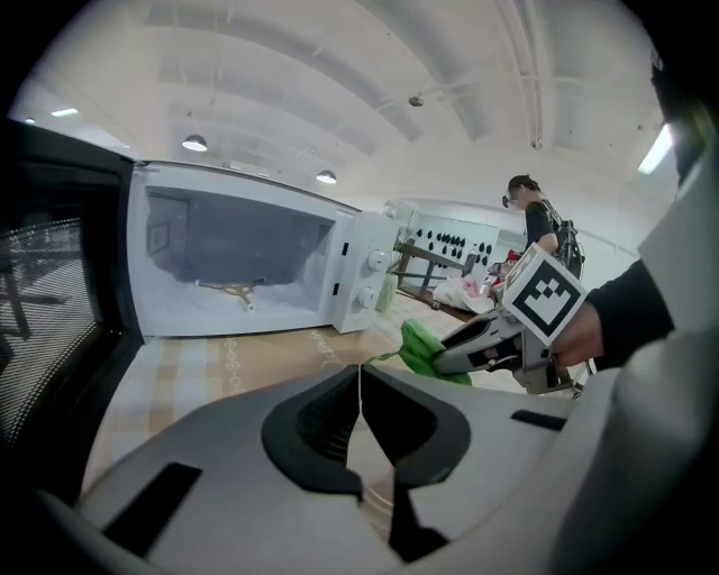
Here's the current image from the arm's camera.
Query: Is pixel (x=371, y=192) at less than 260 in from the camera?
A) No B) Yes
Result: B) Yes
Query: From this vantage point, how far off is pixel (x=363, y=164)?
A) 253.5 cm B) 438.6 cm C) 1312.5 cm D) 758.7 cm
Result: B) 438.6 cm
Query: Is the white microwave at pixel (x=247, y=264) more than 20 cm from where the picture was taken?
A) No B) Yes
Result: B) Yes
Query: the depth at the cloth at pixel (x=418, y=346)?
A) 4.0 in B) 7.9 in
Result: B) 7.9 in
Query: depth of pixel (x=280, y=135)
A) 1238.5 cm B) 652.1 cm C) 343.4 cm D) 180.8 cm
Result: C) 343.4 cm
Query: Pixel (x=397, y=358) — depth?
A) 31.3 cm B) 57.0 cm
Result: A) 31.3 cm
